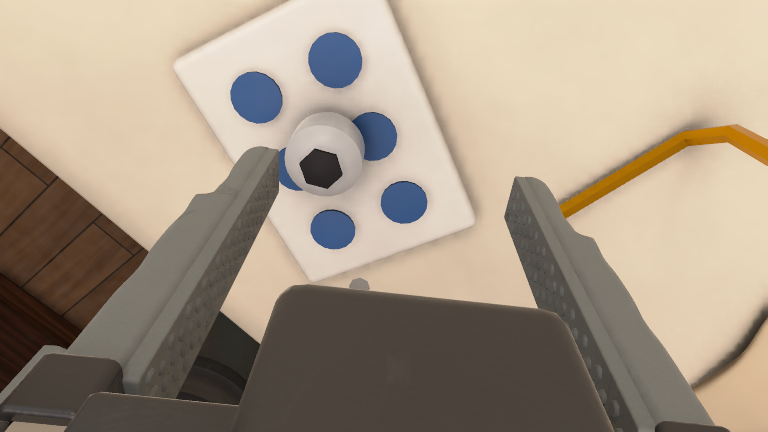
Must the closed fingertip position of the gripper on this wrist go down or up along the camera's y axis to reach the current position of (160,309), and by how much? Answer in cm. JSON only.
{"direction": "down", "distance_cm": 2.9}

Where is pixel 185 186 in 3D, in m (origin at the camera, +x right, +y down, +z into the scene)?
(-0.125, -0.019, 0.301)

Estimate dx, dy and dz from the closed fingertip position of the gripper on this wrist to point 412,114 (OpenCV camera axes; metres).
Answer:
(0.012, -0.044, 0.092)

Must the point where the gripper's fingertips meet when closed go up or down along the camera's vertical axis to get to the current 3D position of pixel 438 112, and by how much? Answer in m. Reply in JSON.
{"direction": "up", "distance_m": 0.048}

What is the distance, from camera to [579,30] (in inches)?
9.76

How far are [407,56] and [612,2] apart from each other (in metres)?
0.106

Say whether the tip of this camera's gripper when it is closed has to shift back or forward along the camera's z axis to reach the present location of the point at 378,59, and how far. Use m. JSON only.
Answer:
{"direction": "forward", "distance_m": 0.079}

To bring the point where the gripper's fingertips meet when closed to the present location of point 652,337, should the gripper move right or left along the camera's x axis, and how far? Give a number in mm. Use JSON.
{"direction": "right", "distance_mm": 51}

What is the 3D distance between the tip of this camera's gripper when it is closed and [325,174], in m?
0.077

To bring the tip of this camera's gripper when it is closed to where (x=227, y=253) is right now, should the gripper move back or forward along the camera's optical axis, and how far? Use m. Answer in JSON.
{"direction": "back", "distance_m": 0.052}

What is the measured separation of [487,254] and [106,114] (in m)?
0.249

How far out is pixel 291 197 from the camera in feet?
0.946

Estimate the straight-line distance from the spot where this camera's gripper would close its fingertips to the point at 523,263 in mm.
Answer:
52

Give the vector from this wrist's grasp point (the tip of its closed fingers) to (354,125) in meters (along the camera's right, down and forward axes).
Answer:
(-0.020, -0.037, 0.086)

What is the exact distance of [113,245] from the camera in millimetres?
1262

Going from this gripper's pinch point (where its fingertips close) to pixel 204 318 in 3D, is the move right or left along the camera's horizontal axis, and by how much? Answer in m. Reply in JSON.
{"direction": "left", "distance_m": 0.042}

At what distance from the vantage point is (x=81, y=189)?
0.312 meters

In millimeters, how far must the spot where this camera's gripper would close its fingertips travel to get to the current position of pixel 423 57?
117

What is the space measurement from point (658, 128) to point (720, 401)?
22.6cm

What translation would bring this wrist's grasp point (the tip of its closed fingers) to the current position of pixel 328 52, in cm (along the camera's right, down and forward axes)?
(-3.2, -7.2, 7.6)
